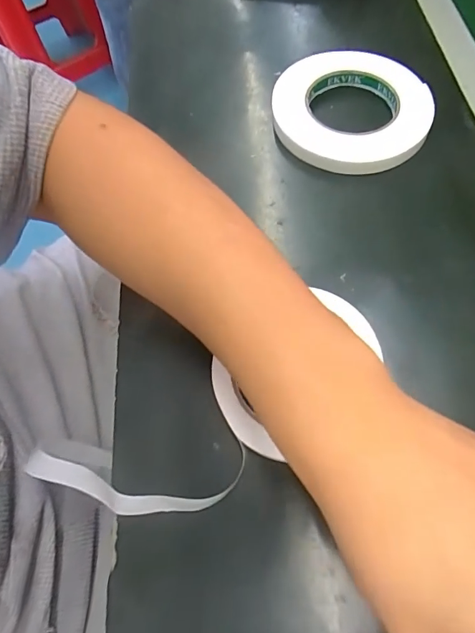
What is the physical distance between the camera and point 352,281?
0.284m

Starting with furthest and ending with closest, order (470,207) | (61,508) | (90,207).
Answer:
(61,508) > (470,207) > (90,207)

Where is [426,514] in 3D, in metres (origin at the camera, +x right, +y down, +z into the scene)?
(0.064, 0.065, 0.137)

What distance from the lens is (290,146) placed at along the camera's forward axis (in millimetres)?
321

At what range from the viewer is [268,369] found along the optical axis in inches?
6.68

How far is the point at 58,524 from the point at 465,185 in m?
0.413

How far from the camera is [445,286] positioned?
0.898ft

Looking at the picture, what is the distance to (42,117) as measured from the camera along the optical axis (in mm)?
212

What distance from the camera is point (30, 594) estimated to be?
328 millimetres

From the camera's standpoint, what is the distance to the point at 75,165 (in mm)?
215

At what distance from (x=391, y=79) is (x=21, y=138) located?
0.962ft

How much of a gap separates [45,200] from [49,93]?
5.7 centimetres

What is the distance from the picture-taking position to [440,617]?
135 mm

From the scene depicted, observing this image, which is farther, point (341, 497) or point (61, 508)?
point (61, 508)

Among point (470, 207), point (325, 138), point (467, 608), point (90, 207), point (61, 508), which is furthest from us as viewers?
point (61, 508)

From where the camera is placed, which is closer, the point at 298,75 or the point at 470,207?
the point at 470,207

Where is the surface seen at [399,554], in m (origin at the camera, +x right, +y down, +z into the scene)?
(0.055, 0.079, 0.140)

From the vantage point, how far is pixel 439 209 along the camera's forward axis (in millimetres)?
291

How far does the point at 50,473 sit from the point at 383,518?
20.7cm

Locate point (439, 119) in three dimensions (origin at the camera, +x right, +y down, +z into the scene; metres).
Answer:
(0.172, -0.168, 0.315)

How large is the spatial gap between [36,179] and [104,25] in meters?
1.123
